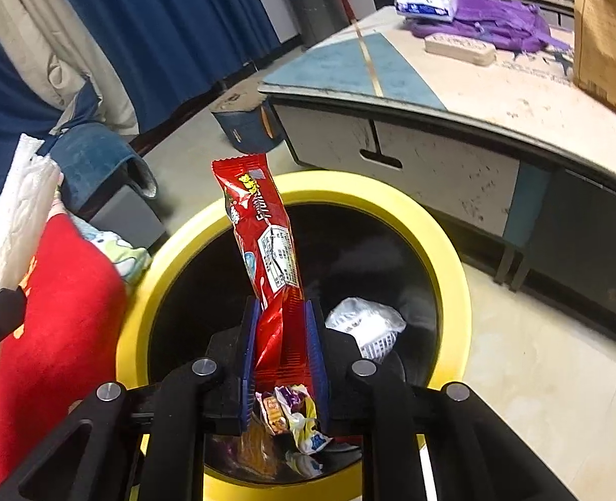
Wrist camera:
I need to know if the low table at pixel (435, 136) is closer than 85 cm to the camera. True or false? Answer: True
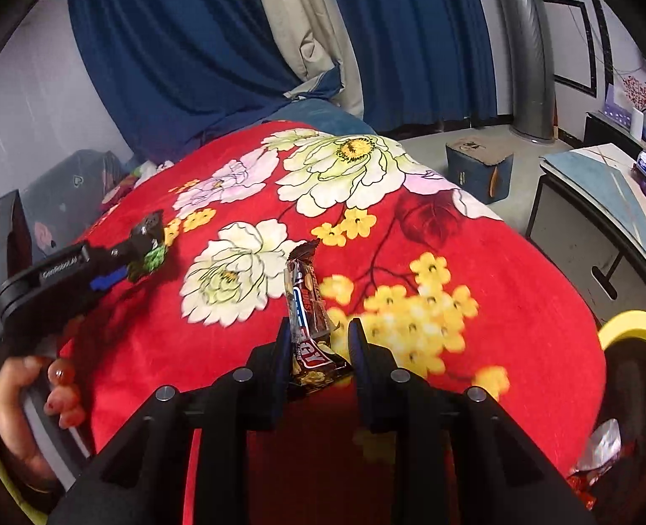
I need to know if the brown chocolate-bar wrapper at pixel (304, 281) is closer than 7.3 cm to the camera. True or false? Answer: False
